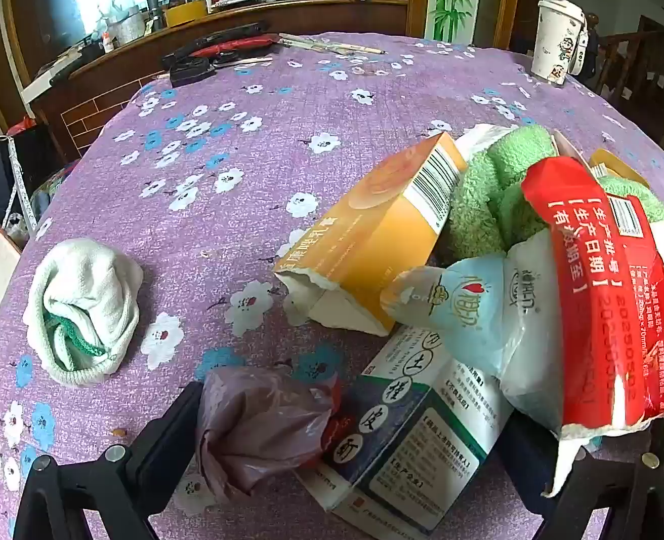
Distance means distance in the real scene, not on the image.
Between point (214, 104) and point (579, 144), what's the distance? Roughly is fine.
399 millimeters

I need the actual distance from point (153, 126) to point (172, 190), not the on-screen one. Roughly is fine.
151 millimeters

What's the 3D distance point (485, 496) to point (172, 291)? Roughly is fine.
165 millimeters

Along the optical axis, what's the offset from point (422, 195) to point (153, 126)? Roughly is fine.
153 millimeters

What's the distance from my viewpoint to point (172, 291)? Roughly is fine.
142 millimeters

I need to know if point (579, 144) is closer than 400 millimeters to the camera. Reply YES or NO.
YES

